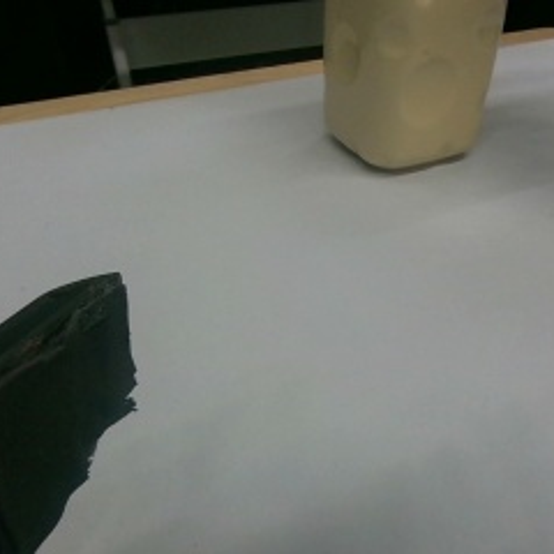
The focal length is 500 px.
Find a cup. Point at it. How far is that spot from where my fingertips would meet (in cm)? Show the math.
Where the fingertips would meet: pixel (368, 311), depth: about 11.4 cm
Cup: pixel (414, 79), depth: about 26.7 cm
Forward = object depth - fingertip depth = 26.7 - 11.4 = 15.3 cm
Right of the fingertips: about 3.8 cm
Down from the fingertips: about -11.3 cm
Distance = sqrt(forward^2 + right^2 + down^2) = sqrt(15.3^2 + 3.8^2 + (-11.3)^2) = 19.4 cm
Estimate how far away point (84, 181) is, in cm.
29.5
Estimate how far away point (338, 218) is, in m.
0.269
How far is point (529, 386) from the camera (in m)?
0.186
